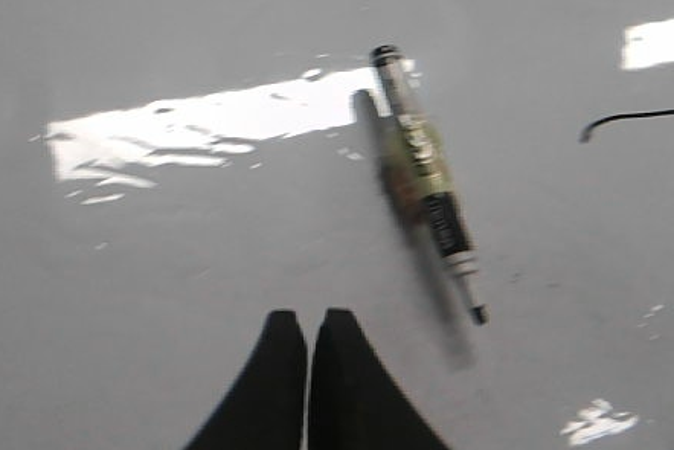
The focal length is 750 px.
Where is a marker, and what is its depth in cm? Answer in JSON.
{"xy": [415, 150], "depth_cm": 31.6}
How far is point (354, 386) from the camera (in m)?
0.089
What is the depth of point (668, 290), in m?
0.363
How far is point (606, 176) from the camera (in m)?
0.386
